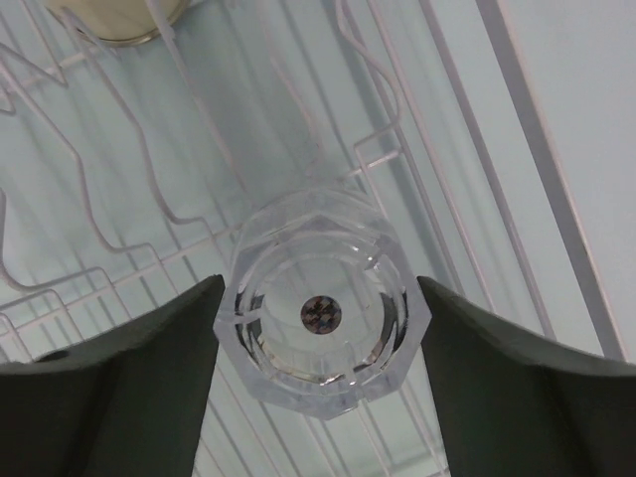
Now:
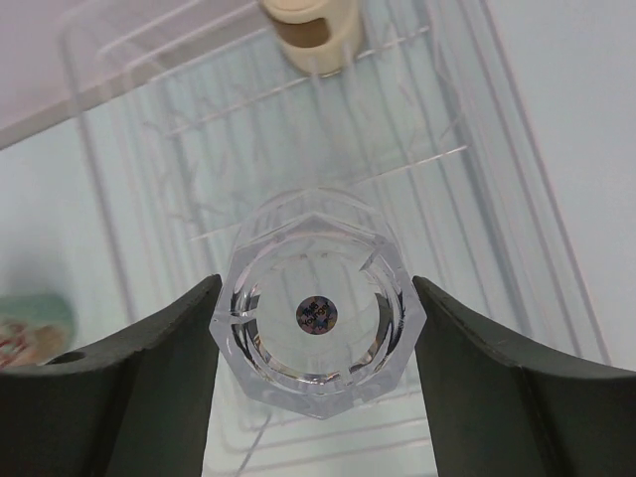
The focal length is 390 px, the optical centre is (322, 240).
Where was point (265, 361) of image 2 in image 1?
moved
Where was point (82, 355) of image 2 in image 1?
on the gripper
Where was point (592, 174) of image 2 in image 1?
[572, 176]
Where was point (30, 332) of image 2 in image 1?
out of view
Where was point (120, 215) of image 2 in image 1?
out of view
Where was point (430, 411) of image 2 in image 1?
on the gripper
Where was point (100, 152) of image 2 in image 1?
out of view
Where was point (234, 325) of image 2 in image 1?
moved
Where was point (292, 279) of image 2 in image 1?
moved
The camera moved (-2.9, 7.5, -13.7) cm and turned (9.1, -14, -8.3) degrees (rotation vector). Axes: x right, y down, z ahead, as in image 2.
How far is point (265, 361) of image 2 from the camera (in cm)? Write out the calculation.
Same point in image 1: it moved, so can't triangulate
Depth by eye ≈ 12.4 cm
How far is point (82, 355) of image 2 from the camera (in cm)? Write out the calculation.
Same point in image 1: it moves with the camera, so can't triangulate
Depth by eye ≈ 7.7 cm
